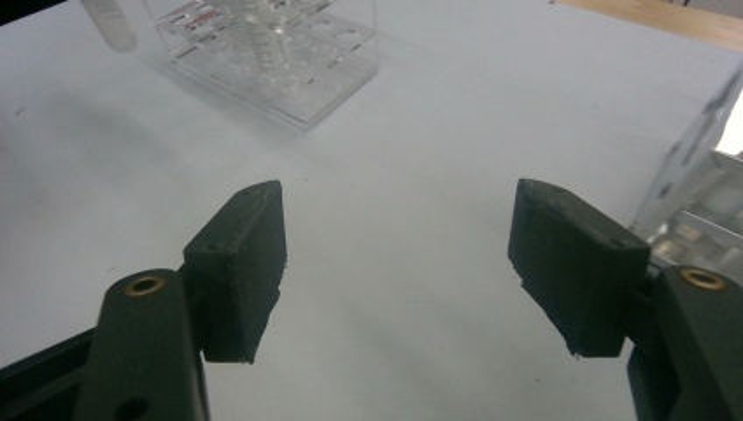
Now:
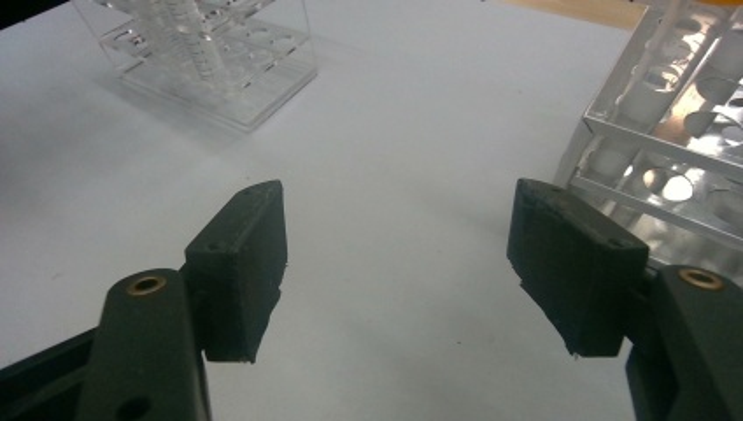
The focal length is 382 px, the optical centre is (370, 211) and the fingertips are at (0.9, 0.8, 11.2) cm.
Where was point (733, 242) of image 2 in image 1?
out of view
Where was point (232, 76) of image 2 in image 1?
[293, 70]
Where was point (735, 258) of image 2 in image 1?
out of view
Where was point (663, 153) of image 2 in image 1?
out of view
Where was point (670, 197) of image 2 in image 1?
out of view
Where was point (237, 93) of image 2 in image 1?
[298, 89]
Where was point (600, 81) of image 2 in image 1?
[687, 101]
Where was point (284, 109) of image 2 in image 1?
[344, 108]
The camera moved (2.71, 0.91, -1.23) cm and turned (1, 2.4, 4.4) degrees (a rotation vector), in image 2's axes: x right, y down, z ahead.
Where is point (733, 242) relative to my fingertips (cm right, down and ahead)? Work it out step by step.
Match in image 1: out of view, so can't triangulate
Depth ≈ 14.4 cm
Right of the camera = (x - centre x) · depth / focal length = (733 - 370) · 14.4 / 382 = 13.7 cm
Down from the camera = (y - centre y) · depth / focal length = (242 - 211) · 14.4 / 382 = 1.2 cm
From the fingertips = (right, down, depth) - fingertips = (13.7, 1.2, 14.4) - (0.9, 0.8, 11.2) = (12.8, 0.4, 3.2) cm
Between the fingers? no
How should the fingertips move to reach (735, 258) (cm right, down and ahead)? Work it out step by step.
Match in image 1: out of view, so can't triangulate
Depth ≈ 15.1 cm
Right of the camera ≈ 14.6 cm
Down from the camera ≈ 1.9 cm
From the fingertips = (right, down, depth) - fingertips = (14.6, 1.9, 15.1) - (0.9, 0.8, 11.2) = (13.7, 1.1, 3.9) cm
Between the fingers? no
